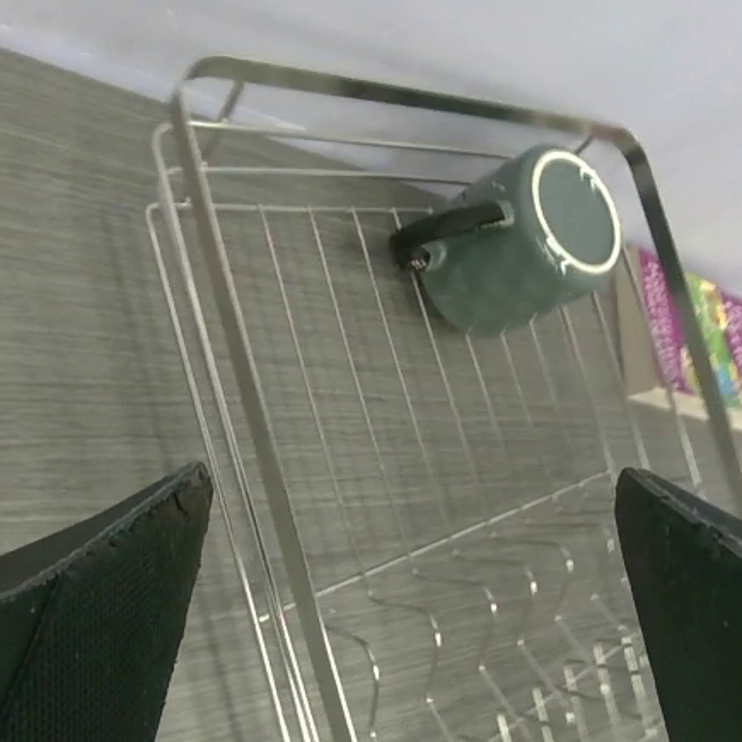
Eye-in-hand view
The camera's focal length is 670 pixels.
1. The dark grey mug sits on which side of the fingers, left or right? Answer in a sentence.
With the gripper as reference, the dark grey mug sits to the right.
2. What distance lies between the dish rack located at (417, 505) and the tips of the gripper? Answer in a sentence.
From the fingertips, the distance to the dish rack comes to 243 mm.
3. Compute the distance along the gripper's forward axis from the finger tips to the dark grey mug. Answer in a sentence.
The approach-axis offset between the TCP and the dark grey mug is 192 mm.
